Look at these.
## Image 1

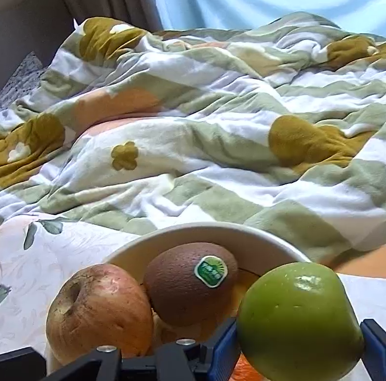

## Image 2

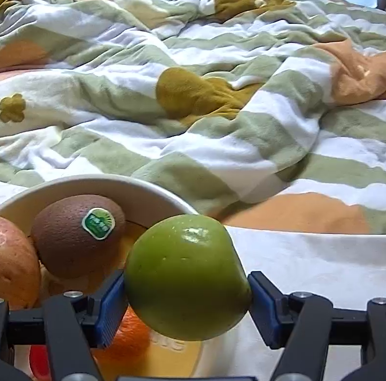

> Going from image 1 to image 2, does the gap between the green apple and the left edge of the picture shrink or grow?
Shrink.
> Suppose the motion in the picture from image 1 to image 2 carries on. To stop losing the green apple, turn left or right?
Left.
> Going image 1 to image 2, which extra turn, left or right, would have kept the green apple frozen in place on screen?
Left.
